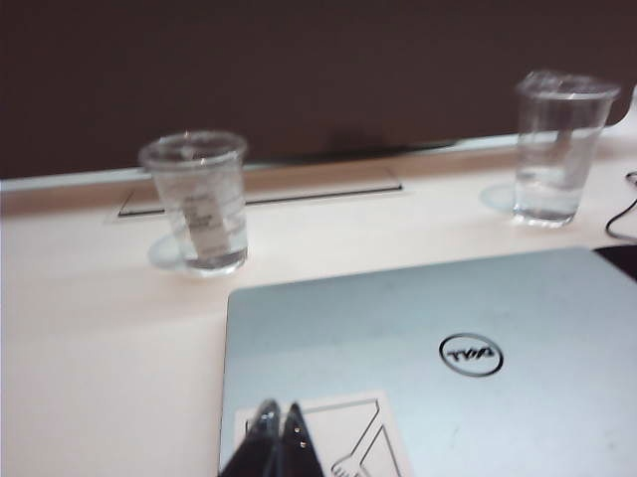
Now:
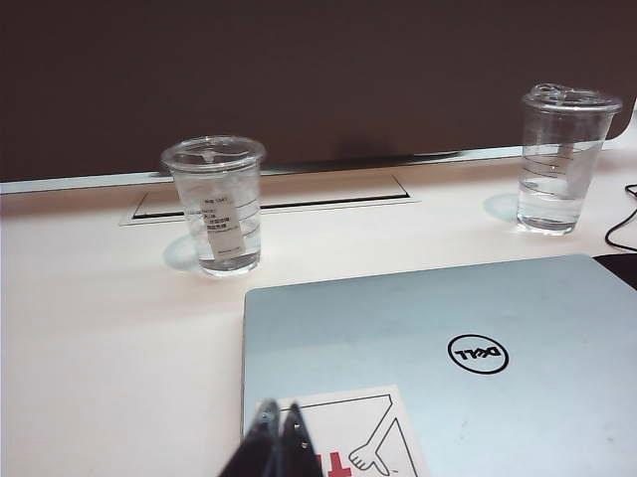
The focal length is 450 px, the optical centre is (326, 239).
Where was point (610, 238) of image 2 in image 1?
[611, 229]
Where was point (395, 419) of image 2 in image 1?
[382, 427]
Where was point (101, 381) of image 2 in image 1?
[77, 388]
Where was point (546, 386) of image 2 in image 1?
[542, 388]
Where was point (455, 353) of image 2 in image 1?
[446, 354]
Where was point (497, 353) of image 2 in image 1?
[491, 353]
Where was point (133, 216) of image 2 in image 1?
[119, 214]
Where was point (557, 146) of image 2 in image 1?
[554, 134]
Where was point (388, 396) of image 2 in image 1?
[375, 401]
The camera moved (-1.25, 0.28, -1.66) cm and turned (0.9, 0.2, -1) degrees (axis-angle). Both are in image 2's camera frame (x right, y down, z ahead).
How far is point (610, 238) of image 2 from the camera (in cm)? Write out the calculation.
In image 1: (611, 229)
Lens distortion: small
With the camera's turn undone = (611, 229) rotated by (-0.9, -0.2, 1) degrees = (609, 241)
Parallax in y = 241 − 238 = 3 px, too small to triangulate
Depth ≈ 50.3 cm
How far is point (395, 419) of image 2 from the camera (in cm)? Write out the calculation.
In image 1: (382, 427)
Lens distortion: small
With the camera's turn undone = (382, 427) rotated by (-0.9, -0.2, 1) degrees = (377, 436)
Parallax in x = 377 − 395 = -18 px
Pixels from centre = 377 − 326 = 51 px
Depth = (focal length × move right − pixels from centre × move ahead) ÷ parallax = (450 × (-1.25) − 51 × (-1.66)) ÷ (-18) = (-562.5 − (-84.66)) ÷ (-18) = -477.84 ÷ (-18) = 26.5 cm
